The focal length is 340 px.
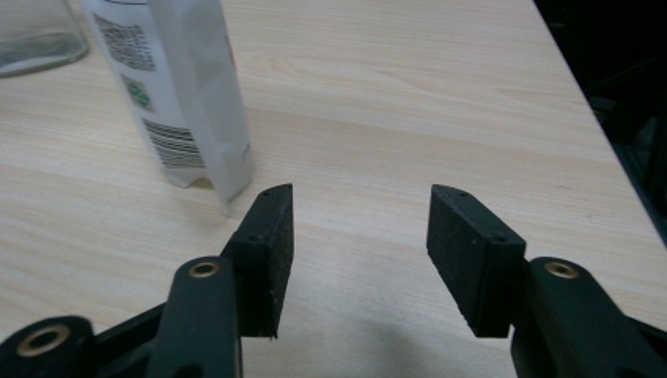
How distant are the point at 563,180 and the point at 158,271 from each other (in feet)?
0.650

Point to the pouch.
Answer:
(176, 95)

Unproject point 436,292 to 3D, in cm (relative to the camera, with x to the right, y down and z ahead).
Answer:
(4.0, 4.0, 13.2)

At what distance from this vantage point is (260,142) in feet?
0.637

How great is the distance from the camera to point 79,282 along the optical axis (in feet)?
0.434

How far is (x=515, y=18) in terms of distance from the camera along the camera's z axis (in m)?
0.336

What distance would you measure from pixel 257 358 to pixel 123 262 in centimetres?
7.0

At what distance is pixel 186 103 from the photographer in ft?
0.376

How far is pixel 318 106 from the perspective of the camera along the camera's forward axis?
0.220m

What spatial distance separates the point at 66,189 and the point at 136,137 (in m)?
0.045

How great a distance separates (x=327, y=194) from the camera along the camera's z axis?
167mm

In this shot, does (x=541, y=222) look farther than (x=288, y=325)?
Yes

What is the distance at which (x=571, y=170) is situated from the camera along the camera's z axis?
0.182m

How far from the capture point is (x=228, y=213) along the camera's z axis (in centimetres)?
15.5

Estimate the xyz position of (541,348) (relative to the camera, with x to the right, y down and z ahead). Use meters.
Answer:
(0.039, 0.030, 0.063)

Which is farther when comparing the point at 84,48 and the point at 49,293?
the point at 84,48

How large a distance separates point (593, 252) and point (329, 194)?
0.119 metres

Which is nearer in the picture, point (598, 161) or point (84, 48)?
point (598, 161)
